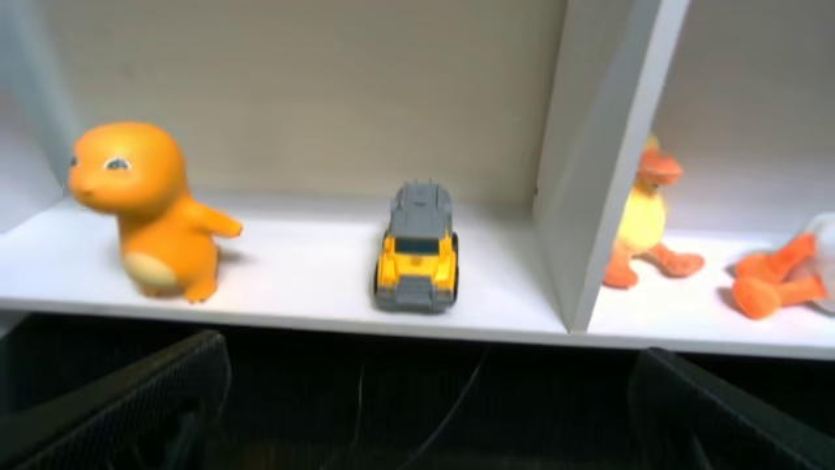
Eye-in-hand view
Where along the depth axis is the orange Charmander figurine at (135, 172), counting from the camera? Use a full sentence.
In camera coordinates, the orange Charmander figurine at (135, 172) has a depth of 0.256 m.
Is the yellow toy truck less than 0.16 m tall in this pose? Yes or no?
yes
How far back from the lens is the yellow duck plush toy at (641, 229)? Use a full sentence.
The yellow duck plush toy at (641, 229) appears at a camera distance of 0.344 m.
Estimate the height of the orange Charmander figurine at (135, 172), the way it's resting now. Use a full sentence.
The orange Charmander figurine at (135, 172) stands 0.133 m high.
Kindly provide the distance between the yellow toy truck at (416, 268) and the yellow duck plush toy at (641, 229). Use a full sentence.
The vector from the yellow toy truck at (416, 268) to the yellow duck plush toy at (641, 229) has a length of 0.193 m.
